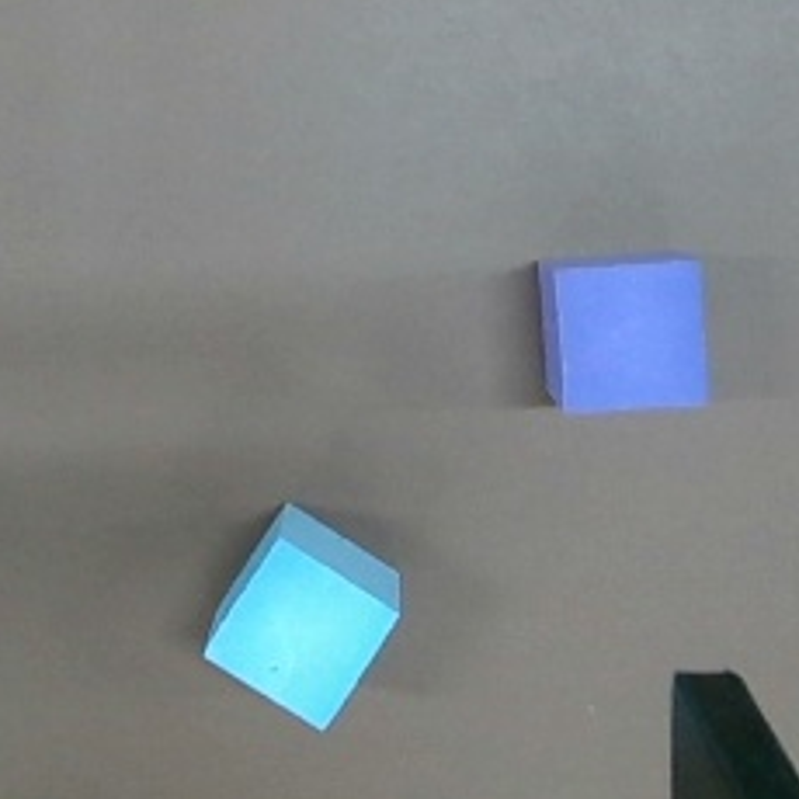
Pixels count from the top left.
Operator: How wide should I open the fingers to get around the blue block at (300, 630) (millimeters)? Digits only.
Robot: 63
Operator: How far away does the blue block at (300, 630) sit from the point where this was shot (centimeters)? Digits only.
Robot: 55.0
